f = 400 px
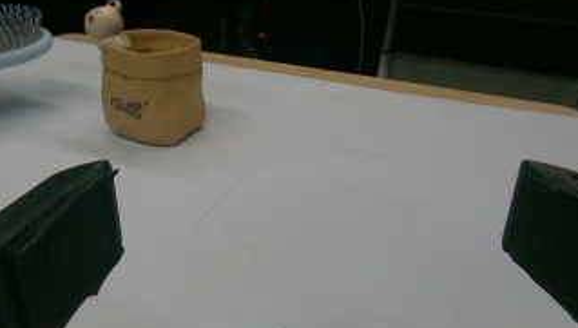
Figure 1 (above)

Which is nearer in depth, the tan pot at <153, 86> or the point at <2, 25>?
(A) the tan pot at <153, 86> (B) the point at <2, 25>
A
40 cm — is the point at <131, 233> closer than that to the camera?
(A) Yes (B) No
A
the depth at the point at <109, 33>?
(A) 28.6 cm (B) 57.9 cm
A
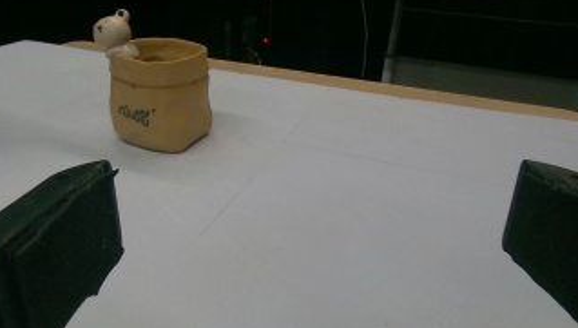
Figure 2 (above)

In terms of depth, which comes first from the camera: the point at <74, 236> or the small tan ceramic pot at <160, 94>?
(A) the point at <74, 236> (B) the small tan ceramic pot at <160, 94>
A
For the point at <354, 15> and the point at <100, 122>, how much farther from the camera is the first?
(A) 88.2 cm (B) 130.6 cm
B
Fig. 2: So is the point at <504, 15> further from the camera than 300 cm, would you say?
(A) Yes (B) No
B
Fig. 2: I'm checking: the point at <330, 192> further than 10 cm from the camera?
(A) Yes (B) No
A
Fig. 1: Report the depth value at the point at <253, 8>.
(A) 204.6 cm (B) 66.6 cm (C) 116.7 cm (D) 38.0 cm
A
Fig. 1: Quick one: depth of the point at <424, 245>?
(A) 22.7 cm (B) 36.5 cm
A
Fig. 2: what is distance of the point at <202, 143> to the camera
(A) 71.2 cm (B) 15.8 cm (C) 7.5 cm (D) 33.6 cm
D
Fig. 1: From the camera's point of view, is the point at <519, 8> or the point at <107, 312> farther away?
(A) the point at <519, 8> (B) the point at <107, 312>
A
